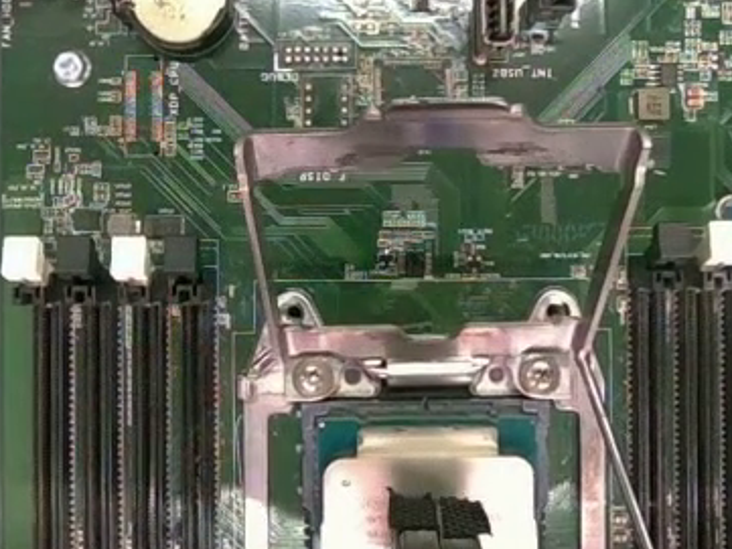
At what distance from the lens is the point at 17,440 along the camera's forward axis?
0.172 meters

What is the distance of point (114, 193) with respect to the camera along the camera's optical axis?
171 millimetres

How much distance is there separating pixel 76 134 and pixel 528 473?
11.8 centimetres

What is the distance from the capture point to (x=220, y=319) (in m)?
0.172

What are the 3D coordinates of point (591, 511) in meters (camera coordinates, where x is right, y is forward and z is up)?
(0.048, 0.172, -0.050)

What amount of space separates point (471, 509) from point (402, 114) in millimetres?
77

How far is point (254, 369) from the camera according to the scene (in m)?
0.171

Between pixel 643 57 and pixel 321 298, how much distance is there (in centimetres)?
8.7

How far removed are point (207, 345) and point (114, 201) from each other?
0.120 feet

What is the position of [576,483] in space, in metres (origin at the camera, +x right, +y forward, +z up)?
(0.045, 0.171, -0.044)

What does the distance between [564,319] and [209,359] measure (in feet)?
0.247

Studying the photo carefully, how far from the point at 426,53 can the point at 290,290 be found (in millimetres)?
58

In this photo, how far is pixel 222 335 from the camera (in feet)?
0.563

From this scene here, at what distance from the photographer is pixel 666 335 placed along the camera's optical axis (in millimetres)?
170

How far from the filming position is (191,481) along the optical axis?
172 millimetres

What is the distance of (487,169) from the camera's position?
167 millimetres

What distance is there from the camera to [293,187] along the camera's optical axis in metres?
0.171

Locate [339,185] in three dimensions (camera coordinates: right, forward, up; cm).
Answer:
(-0.5, 17.0, 1.9)
